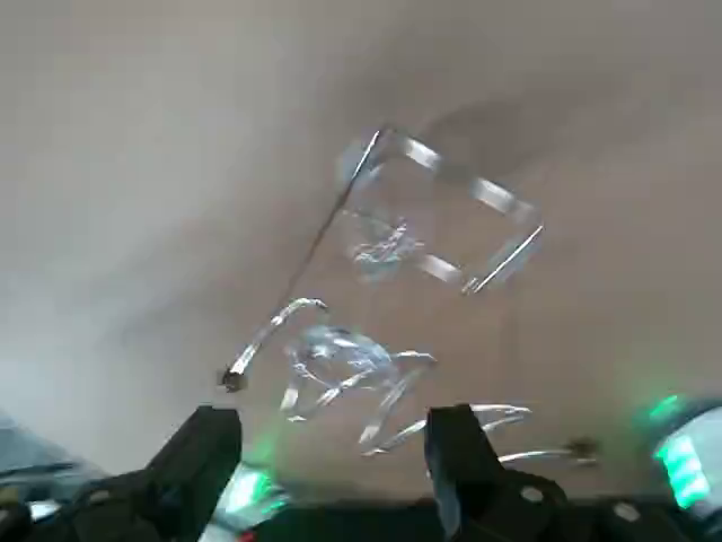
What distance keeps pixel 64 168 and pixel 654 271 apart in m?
0.722

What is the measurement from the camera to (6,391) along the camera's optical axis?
1.188m

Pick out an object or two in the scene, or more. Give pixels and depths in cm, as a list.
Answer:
- goblet (334, 355): 70.2 cm

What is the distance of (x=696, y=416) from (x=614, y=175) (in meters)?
0.413

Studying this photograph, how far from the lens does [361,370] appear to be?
71.5 cm

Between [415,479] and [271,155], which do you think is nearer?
[271,155]

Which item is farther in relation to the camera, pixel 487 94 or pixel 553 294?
pixel 553 294

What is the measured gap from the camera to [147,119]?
0.484 meters

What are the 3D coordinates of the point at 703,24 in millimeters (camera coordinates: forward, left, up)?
(316, -246, 183)

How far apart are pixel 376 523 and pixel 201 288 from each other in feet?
2.700

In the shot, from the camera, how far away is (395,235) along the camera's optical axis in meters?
0.511

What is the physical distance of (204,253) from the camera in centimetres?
61.3

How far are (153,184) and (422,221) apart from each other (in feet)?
1.116

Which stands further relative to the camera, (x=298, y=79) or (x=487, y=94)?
(x=298, y=79)

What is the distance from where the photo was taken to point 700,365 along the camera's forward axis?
536 millimetres

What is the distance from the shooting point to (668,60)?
335mm

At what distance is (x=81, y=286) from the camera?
749 mm

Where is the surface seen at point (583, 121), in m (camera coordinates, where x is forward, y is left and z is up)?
(0.379, -0.192, 0.135)
